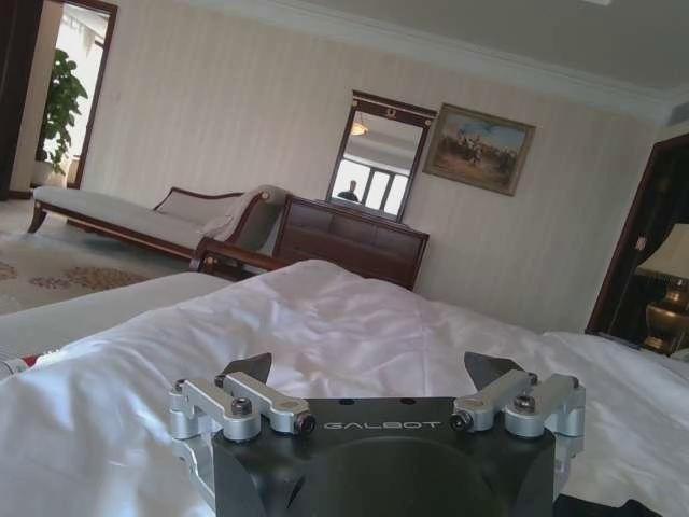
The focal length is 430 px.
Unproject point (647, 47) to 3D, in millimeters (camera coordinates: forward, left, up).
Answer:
(2780, -1985, 1417)

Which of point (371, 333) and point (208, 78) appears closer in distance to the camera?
point (371, 333)

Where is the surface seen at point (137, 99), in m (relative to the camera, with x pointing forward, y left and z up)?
(3.745, 1.851, 1.450)

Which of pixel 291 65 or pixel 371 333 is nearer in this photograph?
pixel 371 333

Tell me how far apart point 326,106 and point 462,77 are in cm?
114.1

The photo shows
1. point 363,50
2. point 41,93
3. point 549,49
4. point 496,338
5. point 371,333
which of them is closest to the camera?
point 371,333

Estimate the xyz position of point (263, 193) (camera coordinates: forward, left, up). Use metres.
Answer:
(3.014, 0.587, 0.495)

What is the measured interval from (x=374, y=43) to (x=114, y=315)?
3227 mm

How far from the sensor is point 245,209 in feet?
9.936

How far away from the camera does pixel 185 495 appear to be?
34.3 centimetres

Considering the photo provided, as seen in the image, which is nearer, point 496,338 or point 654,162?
point 496,338

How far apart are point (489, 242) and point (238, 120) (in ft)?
7.838

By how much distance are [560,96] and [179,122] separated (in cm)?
321.3

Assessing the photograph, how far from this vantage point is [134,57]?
3.715 m

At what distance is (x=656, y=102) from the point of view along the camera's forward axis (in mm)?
3321

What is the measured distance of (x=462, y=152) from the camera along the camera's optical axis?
3.512 metres

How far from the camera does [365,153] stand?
3.567m

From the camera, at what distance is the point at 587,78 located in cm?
334.2

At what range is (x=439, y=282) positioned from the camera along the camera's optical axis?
3628mm

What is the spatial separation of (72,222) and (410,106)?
10.352 ft

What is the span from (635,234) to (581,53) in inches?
55.82

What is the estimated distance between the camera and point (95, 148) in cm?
382.0

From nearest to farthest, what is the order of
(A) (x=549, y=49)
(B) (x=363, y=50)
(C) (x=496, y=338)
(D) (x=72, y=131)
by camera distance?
(C) (x=496, y=338) < (A) (x=549, y=49) < (B) (x=363, y=50) < (D) (x=72, y=131)
